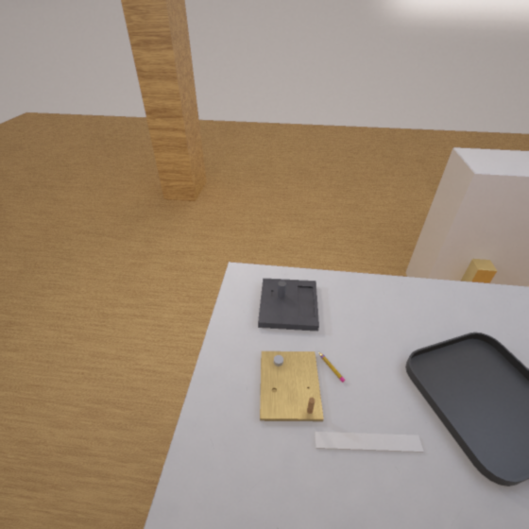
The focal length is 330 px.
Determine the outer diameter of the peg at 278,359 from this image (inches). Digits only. 1
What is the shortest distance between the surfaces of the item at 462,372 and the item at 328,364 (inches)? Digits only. 6
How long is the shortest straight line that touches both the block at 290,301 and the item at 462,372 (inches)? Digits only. 9
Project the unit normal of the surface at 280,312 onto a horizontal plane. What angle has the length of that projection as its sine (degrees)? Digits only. 0
